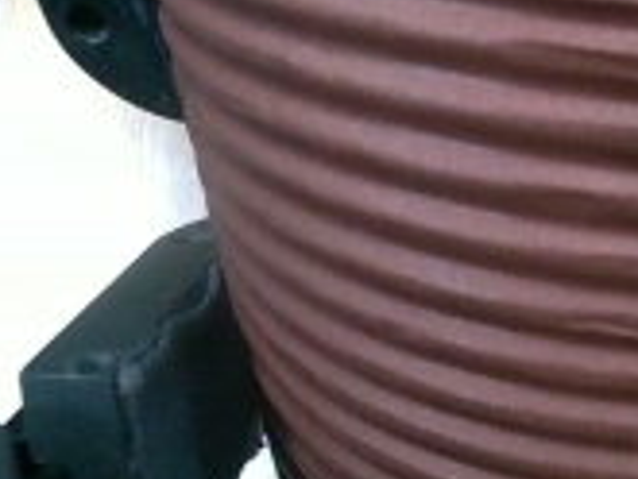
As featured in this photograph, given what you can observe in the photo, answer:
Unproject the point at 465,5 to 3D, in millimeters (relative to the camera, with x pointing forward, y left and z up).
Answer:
(45, -8, 13)

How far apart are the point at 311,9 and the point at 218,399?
0.043 metres

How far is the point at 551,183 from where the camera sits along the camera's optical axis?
4.8cm

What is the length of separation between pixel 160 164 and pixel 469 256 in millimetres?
171

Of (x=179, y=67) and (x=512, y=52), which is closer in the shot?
(x=512, y=52)

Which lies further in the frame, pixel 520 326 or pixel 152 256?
pixel 152 256

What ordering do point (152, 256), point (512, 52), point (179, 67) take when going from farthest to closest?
point (152, 256)
point (179, 67)
point (512, 52)

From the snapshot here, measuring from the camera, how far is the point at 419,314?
0.183 feet

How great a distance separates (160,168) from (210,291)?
5.49 inches

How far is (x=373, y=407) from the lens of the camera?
6.2 cm

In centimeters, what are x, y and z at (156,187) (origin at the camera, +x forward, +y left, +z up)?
(21.3, 3.7, 1.3)

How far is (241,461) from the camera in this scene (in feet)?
0.283

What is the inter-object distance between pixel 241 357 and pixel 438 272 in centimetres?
3.6

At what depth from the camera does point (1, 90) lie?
0.796 feet

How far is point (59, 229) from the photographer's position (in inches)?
8.50

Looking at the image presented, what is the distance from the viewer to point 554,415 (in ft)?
0.180

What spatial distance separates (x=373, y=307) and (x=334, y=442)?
15 mm

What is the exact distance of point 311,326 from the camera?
0.063 meters

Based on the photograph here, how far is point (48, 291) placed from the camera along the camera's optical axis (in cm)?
20.8

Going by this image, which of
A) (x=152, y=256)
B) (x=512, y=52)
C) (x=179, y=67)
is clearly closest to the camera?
(x=512, y=52)

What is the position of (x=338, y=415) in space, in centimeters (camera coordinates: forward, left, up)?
(6.5, -0.2, -1.3)

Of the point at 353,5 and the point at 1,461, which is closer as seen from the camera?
the point at 353,5
